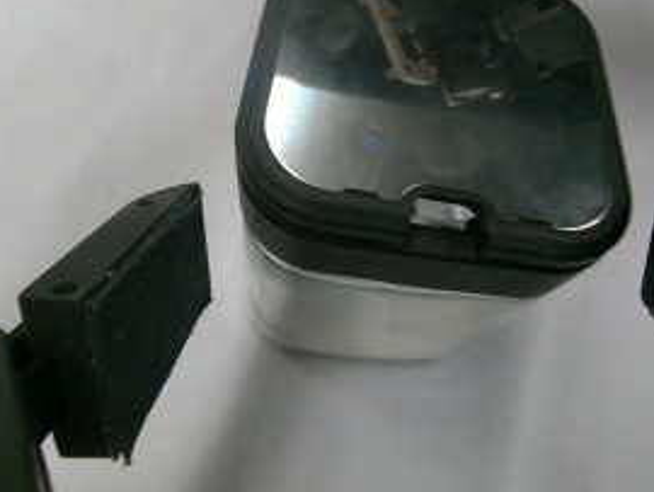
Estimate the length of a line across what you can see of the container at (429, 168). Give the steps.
Actual size ≈ 7.6 cm
Edges: (237, 153), (612, 115)
Size in pixels = √((612 - 237)² + (153 - 115)²) = 377 px
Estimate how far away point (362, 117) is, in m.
0.097
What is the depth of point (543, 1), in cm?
12.1
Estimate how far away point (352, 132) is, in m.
0.095
